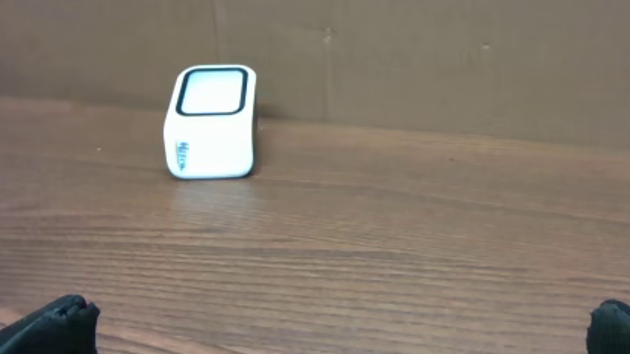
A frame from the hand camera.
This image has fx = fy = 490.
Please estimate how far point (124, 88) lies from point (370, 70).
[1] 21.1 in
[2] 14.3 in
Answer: [2]
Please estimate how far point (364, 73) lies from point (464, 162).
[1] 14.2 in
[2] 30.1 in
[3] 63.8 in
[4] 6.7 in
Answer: [4]
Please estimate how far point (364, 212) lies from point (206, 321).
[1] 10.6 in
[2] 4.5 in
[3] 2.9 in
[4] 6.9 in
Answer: [4]
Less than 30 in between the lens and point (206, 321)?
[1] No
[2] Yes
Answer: [2]
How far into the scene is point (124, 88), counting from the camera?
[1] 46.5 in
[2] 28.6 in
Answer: [2]
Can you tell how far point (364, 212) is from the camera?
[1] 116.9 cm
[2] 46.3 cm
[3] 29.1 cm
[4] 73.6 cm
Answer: [2]
